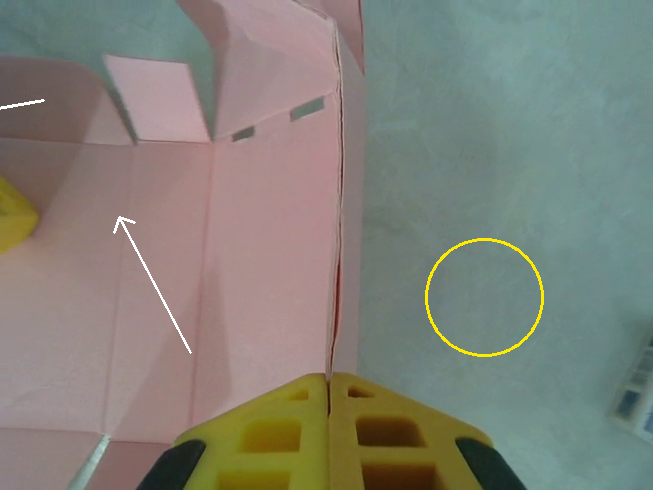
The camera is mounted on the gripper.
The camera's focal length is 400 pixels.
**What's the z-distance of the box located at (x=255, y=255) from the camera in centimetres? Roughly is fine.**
That's 19 cm.

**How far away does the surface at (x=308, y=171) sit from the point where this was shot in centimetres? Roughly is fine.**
Depth: 19 cm.

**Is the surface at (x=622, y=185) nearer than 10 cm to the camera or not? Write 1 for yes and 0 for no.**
0

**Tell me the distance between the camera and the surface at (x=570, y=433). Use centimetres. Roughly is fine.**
Around 20 cm.

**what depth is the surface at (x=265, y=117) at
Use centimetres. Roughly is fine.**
Somewhere near 20 cm.

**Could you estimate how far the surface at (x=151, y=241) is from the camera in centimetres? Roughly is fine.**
Looks like 19 cm.

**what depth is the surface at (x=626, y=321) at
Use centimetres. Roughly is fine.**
It's roughly 20 cm from the lens.

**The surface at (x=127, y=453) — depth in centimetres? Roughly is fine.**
Roughly 18 cm from the viewpoint.

